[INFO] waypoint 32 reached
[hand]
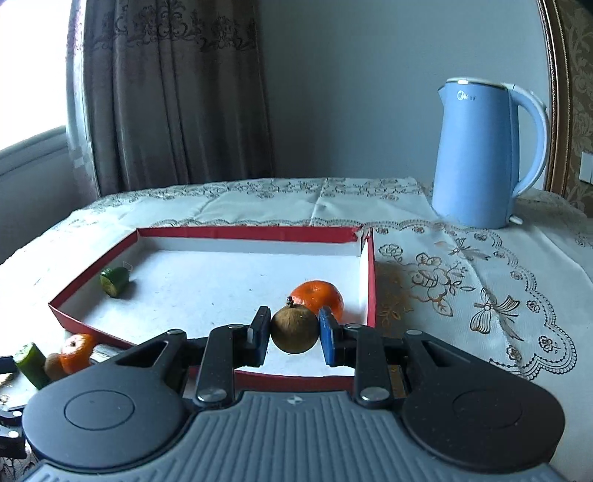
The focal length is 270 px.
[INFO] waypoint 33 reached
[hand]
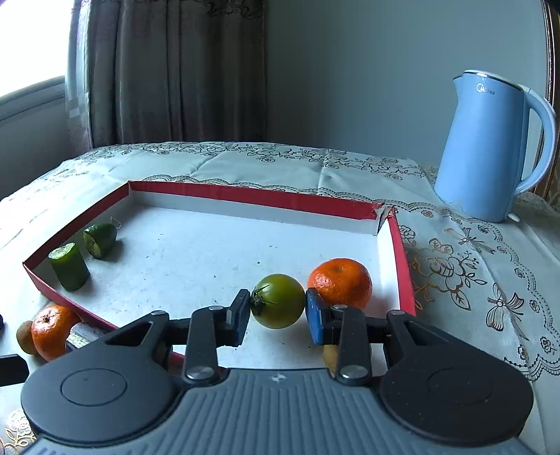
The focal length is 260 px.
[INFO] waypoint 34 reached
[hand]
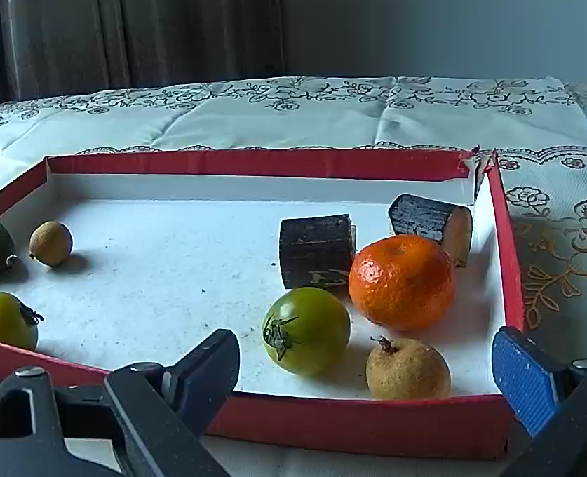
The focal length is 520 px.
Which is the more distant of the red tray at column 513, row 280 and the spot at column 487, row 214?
The spot at column 487, row 214 sits farther back.
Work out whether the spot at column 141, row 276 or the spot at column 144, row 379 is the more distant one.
the spot at column 141, row 276
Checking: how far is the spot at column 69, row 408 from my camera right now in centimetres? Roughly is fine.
I'd say 9 cm.
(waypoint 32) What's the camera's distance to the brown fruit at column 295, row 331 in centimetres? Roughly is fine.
11 cm or so.
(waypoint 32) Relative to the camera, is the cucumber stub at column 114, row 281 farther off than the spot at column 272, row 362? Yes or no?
Yes
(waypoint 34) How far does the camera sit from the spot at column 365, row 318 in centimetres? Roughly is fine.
Maybe 22 cm.
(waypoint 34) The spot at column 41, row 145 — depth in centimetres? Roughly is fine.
The depth is 51 cm.
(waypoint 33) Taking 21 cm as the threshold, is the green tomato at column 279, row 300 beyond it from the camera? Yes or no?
No
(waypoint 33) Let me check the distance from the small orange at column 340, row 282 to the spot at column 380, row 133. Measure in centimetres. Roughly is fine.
100 cm or so.
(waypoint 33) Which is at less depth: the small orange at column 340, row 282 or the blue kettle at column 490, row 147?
Should be the small orange.
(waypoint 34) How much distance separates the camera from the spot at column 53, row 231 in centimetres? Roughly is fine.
It's about 28 cm away.
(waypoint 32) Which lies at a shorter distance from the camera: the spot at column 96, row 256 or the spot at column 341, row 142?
The closer one is the spot at column 96, row 256.
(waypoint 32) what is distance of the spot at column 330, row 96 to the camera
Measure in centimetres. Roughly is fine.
I'd say 104 cm.
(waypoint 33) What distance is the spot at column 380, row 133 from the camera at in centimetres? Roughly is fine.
Roughly 97 cm from the viewpoint.
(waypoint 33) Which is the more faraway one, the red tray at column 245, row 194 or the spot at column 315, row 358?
The red tray at column 245, row 194.
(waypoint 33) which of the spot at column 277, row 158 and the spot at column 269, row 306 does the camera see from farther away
The spot at column 277, row 158, I'd say.
